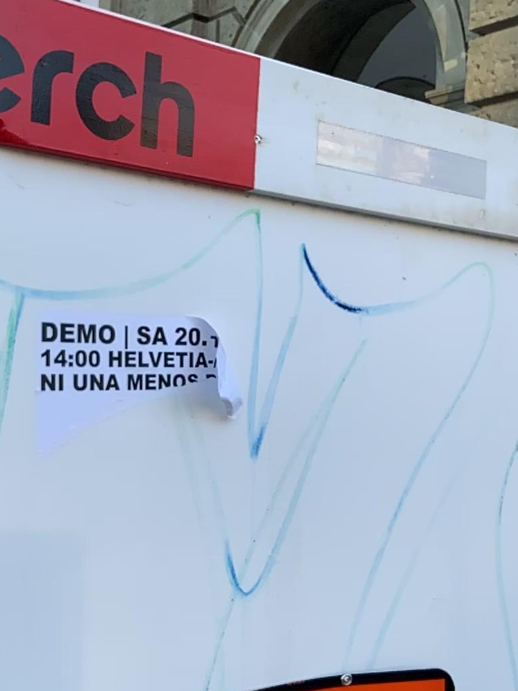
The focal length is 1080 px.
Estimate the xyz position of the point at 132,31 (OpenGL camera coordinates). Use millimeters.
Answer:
(-128, 318, -1089)

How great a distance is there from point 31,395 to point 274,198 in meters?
0.38

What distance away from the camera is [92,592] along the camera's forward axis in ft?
3.58

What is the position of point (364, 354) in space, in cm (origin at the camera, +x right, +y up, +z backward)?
(13, -1, -133)

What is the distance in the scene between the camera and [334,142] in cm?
128

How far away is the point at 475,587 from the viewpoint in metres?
1.48

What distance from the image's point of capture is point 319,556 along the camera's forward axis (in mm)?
1297

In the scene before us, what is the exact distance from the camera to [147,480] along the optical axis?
1.14m

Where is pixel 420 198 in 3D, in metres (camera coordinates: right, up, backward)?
(0.20, 0.19, -1.37)

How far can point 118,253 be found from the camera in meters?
1.11

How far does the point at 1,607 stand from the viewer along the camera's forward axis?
1.02 m

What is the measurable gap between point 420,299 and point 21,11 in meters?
0.64

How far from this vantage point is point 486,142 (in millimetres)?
1440

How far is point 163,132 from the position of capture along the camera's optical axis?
1.13 metres

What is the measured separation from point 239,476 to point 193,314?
191 millimetres
